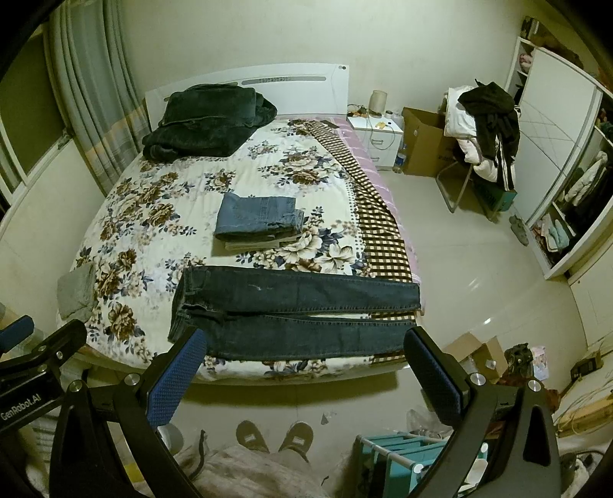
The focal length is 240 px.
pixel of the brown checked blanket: [379, 230]
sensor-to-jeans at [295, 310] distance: 0.776 m
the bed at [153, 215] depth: 1.014 m
